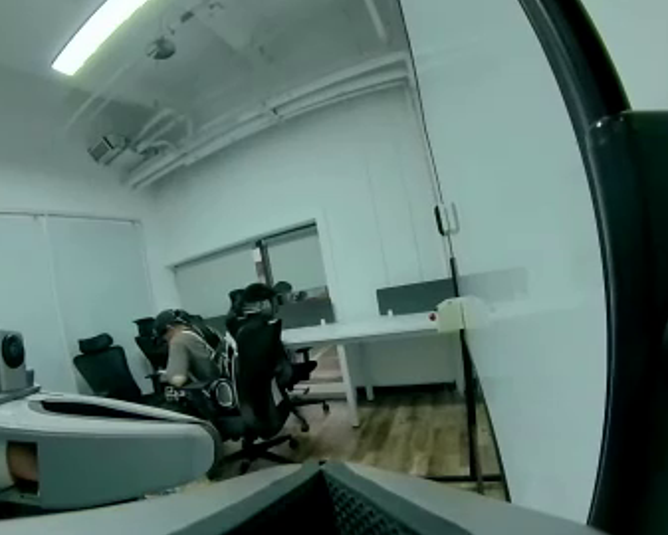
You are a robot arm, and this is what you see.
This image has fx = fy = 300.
The distance from the desk at <389, 331> to point <211, 242> is 2.34 metres.
The depth of the desk at <389, 331> is 2.04 metres.
Of the two, point <347, 236> and point <137, 127>, the farther is point <137, 127>.
In camera coordinates, point <224, 145> has a depth of 2.99 metres.
